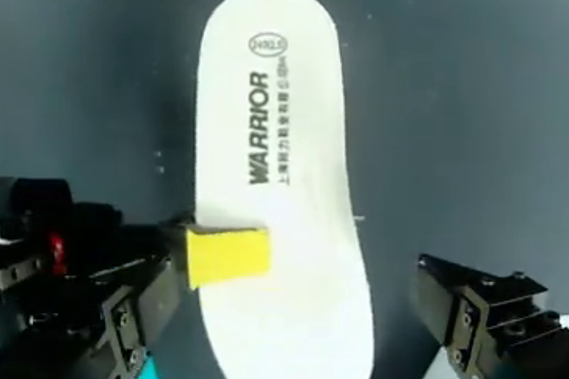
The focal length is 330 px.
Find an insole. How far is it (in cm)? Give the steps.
Position in the image: (289, 329)
Endpoints: (196, 218), (348, 199)
Apparent size = sqrt((348 - 196)^2 + (218 - 199)^2) = 153 px
Actual size: about 7.0 cm
Distance = focal length * actual size / apparent size = 330 * 7.0 / 153 = 15.1 cm
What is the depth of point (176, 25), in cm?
30.9
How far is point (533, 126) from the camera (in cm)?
27.5
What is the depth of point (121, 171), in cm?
34.6
